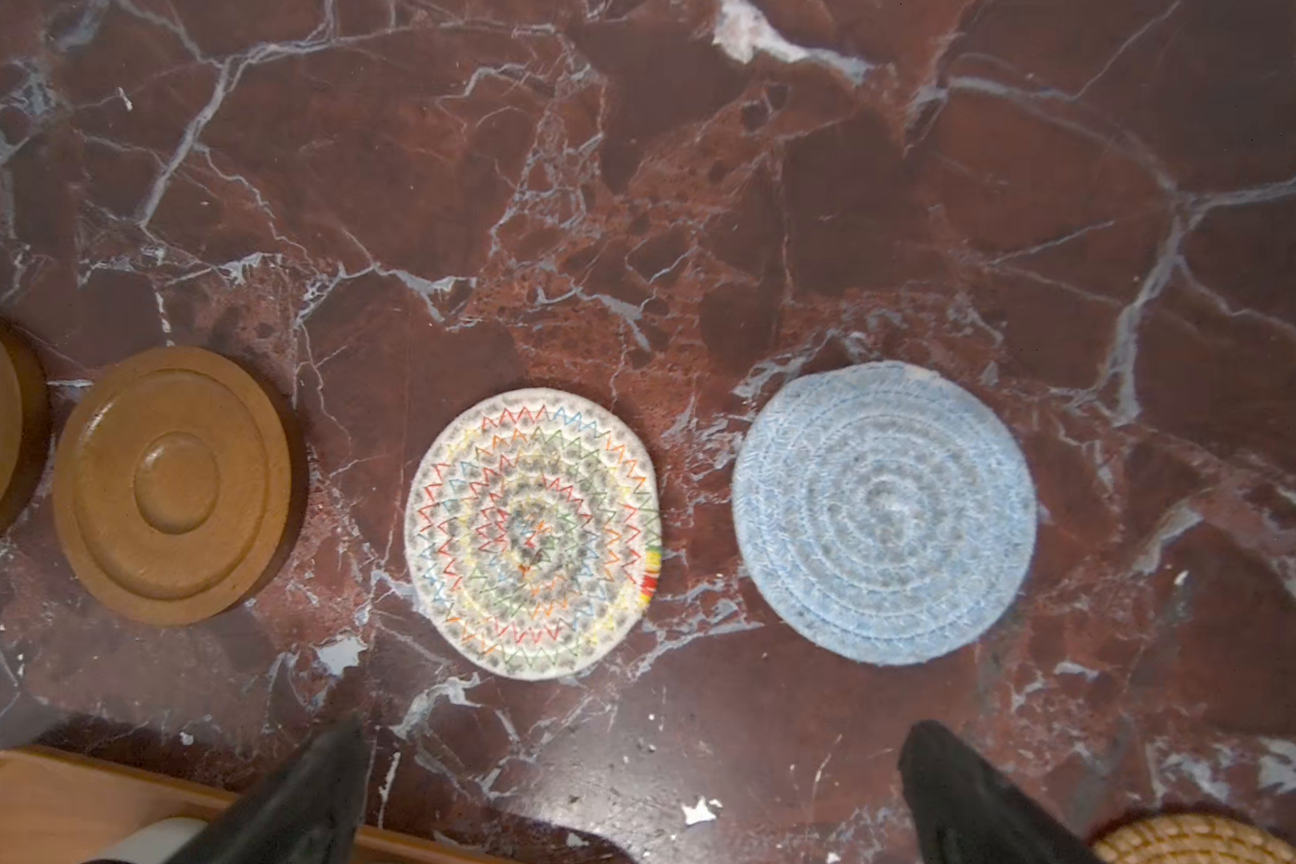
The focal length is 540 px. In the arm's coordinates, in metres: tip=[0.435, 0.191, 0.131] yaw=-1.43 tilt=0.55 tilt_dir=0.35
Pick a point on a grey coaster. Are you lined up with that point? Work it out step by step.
Grey coaster: pixel (883, 492)
Spot straight below the gripper: (656, 597)
Gap right in the image ~ 0.084 m
Gap up in the image ~ 0.039 m
Image right, in the arm's axes = (cos(yaw), sin(yaw)) = (cos(-1.43), sin(-1.43)) = (0.140, -0.990)
Image up, in the arm's axes = (-sin(yaw), cos(yaw)) = (0.990, 0.140)
Move = gap right * image right + gap up * image up = 0.084 * (0.140, -0.990) + 0.039 * (0.990, 0.140) = (0.050, -0.078) m
Target = tip + move = (0.435, 0.191) + (0.050, -0.078) = (0.485, 0.113) m
Distance to move = sqrt(0.050**2 + (-0.078)**2) = 0.093 m
Lined up (within 0.02 m)? 0.093 >= 0.02, so no
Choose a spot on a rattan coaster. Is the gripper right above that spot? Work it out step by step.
Rattan coaster: pixel (530, 508)
Spot straight below the gripper: (656, 597)
Gap right in the image ~ -0.050 m
Gap up in the image ~ 0.031 m
Image right, in the arm's axes = (cos(yaw), sin(yaw)) = (cos(-1.43), sin(-1.43)) = (0.140, -0.990)
Image up, in the arm's axes = (-sin(yaw), cos(yaw)) = (0.990, 0.140)
Move = gap right * image right + gap up * image up = -0.050 * (0.140, -0.990) + 0.031 * (0.990, 0.140) = (0.024, 0.054) m
Target = tip + move = (0.435, 0.191) + (0.024, 0.054) = (0.459, 0.245) m
Distance to move = sqrt(0.024**2 + 0.054**2) = 0.059 m
Lined up (within 0.02 m)? 0.059 >= 0.02, so no
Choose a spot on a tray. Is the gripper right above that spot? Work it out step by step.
Tray: pixel (34, 809)
Spot straight below the gripper: (656, 597)
Gap right in the image ~ -0.270 m
Gap up in the image ~ -0.091 m
Image right, in the arm's axes = (cos(yaw), sin(yaw)) = (cos(-1.43), sin(-1.43)) = (0.140, -0.990)
Image up, in the arm's axes = (-sin(yaw), cos(yaw)) = (0.990, 0.140)
Move = gap right * image right + gap up * image up = -0.270 * (0.140, -0.990) + (-0.091) * (0.990, 0.140) = (-0.128, 0.255) m
Target = tip + move = (0.435, 0.191) + (-0.128, 0.255) = (0.307, 0.446) m
Distance to move = sqrt((-0.128)**2 + 0.255**2) = 0.285 m
Lined up (within 0.02 m)? 0.285 >= 0.02, so no
